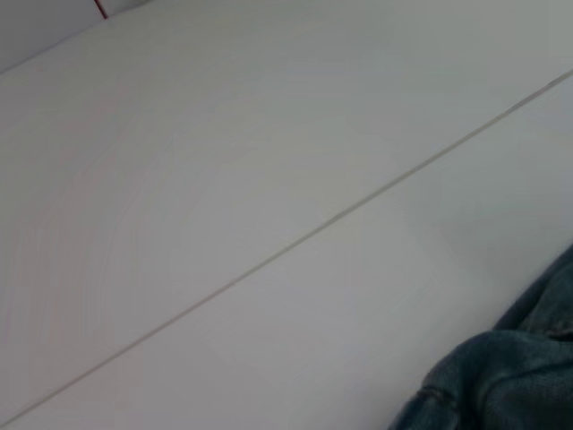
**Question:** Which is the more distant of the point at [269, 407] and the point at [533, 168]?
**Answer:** point at [533, 168]

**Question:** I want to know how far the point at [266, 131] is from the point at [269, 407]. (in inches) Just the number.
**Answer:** 9.7

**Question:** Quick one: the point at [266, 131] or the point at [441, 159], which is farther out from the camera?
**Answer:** point at [266, 131]

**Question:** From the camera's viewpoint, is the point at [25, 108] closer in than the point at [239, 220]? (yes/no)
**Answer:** no

